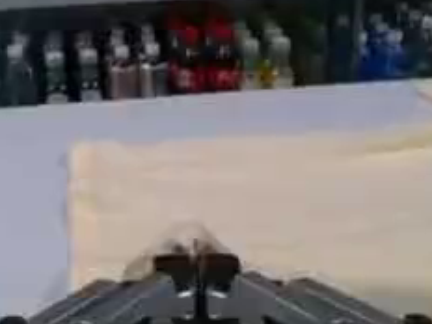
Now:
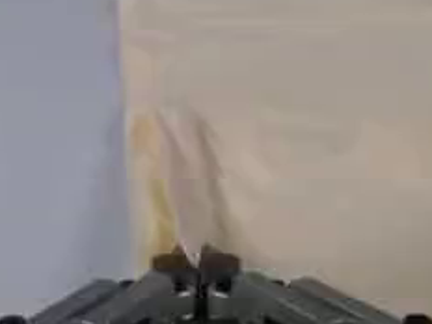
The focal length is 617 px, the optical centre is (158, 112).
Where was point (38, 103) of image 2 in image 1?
[8, 272]
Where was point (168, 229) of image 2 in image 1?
out of view
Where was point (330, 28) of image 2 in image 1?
[289, 182]
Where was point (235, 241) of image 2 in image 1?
out of view
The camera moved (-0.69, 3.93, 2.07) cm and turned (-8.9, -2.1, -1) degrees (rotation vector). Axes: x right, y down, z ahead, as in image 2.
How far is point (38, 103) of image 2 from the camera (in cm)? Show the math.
Same point in image 1: (8, 272)
Lens distortion: small
Corrected for the turn = (8, 272) rotated by (8.9, 2.1, 1) degrees = (34, 170)
Disparity in y = 170 - 103 = 67 px
Pixels from centre = 170 - 112 = 58 px
Depth = (focal length × move down - pixels from centre × move ahead) / disparity = (617 × 3.93 - 58 × 2.07) / 67 = (2424.81 - 120.06) / 67 = 2304.75 / 67 = 34.4 cm
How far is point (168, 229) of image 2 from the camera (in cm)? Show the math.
Same point in image 1: out of view, so can't triangulate
Estimated depth ≈ 25.2 cm
